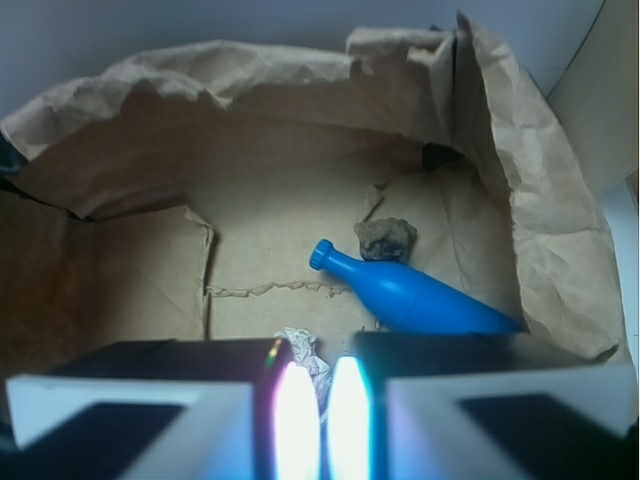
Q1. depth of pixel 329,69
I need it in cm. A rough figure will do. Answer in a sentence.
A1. From the viewpoint of this photo, pixel 329,69 is 12 cm away.

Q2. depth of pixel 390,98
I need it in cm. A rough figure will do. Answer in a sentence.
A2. From the viewpoint of this photo, pixel 390,98 is 13 cm away.

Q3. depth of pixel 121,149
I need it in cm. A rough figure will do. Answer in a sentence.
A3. From the viewpoint of this photo, pixel 121,149 is 18 cm away.

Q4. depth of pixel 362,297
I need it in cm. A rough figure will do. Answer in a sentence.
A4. From the viewpoint of this photo, pixel 362,297 is 17 cm away.

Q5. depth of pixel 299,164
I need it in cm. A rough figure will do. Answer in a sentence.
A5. From the viewpoint of this photo, pixel 299,164 is 21 cm away.

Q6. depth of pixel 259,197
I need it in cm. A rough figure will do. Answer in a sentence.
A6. From the viewpoint of this photo, pixel 259,197 is 22 cm away.

